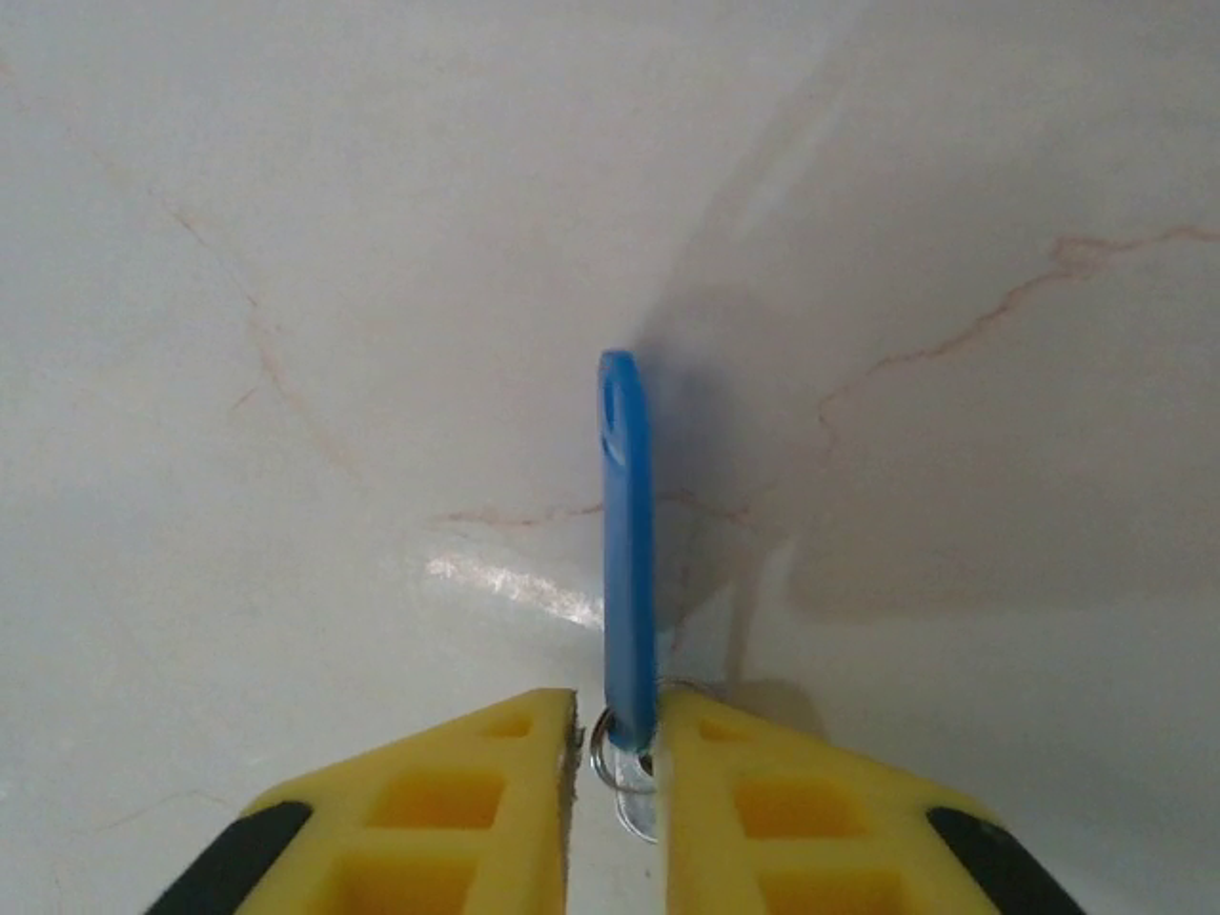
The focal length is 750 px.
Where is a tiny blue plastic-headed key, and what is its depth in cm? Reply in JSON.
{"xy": [628, 553], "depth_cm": 8.5}
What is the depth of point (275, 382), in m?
0.117
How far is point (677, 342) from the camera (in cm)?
9.2
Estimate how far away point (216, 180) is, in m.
0.112
